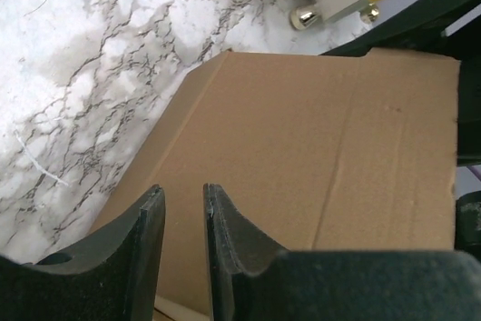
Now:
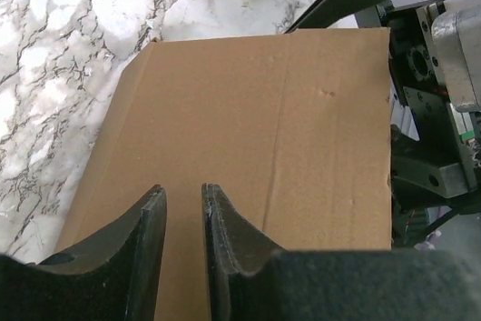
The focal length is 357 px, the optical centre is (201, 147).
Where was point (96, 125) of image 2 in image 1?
[155, 120]
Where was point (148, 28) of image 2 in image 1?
[211, 42]
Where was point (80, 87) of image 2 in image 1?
[148, 83]
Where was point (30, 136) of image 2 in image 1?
[100, 118]
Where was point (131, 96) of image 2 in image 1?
[200, 99]
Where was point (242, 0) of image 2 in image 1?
[292, 35]
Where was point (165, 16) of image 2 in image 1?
[227, 35]
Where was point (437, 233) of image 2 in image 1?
hidden
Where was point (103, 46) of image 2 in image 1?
[173, 50]
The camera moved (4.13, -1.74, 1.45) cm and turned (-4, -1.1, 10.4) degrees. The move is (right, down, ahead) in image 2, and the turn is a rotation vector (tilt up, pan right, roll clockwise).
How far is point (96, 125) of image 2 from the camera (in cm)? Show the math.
Match in image 1: (155, 120)
Lens distortion: small
Corrected for the turn = (155, 120) rotated by (4, 1.1, -10.4) degrees = (155, 103)
Parallax in x = 155 - 96 = 59 px
Pixels from centre = 155 - 201 = -46 px
Depth = (focal length × move right - pixels from centre × move ahead) / parallax = (357 × 4.13 - (-46) × 1.45) / 59 = (1474.41 - (-66.7)) / 59 = 1541.11 / 59 = 26.1 cm
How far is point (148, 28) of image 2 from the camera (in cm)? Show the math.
Match in image 1: (211, 42)
Lens distortion: small
Corrected for the turn = (211, 42) rotated by (4, 1.1, -10.4) degrees = (196, 14)
Parallax in x = 196 - 148 = 48 px
Pixels from centre = 196 - 201 = -5 px
Depth = (focal length × move right - pixels from centre × move ahead) / parallax = (357 × 4.13 - (-5) × 1.45) / 48 = (1474.41 - (-7.25)) / 48 = 1481.66 / 48 = 30.9 cm
